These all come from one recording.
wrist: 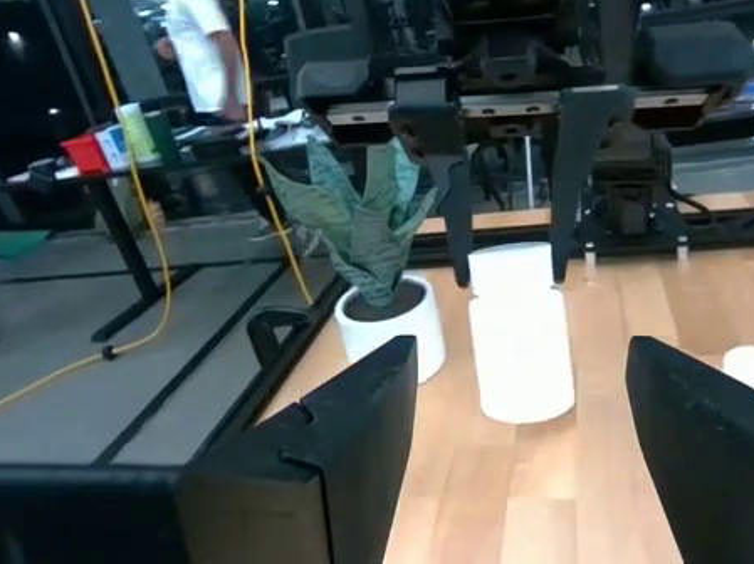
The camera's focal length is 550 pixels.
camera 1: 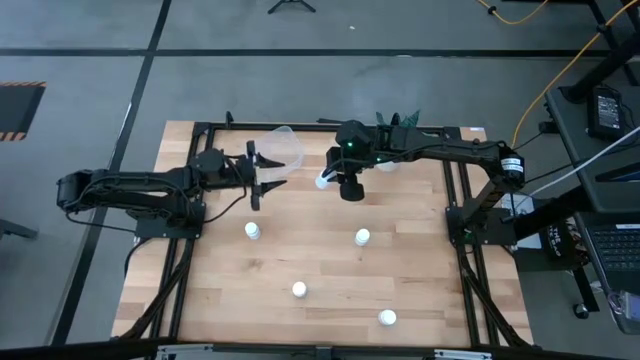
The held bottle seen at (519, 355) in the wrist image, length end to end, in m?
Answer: ~0.07 metres
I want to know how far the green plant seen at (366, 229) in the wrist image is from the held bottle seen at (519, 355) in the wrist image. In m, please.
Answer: ~0.24 metres
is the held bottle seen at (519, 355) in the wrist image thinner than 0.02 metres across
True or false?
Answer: False
